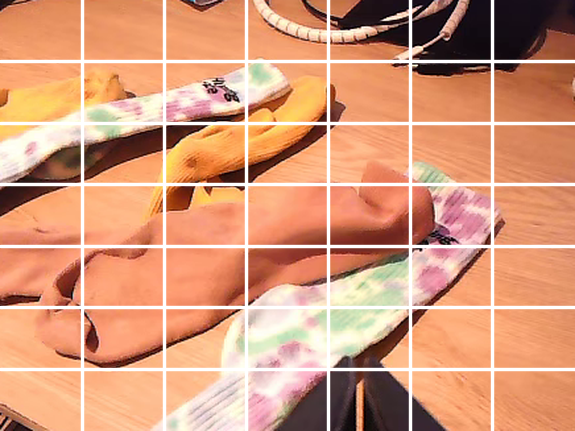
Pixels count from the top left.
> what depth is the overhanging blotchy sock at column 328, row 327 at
35 cm
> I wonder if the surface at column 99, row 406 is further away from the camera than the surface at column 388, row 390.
Yes
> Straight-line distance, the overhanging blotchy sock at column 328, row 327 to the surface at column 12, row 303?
22 cm
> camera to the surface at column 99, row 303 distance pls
39 cm
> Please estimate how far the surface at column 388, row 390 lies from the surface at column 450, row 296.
27 cm
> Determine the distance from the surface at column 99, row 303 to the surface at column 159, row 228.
6 cm
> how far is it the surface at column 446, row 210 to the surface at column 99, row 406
25 cm
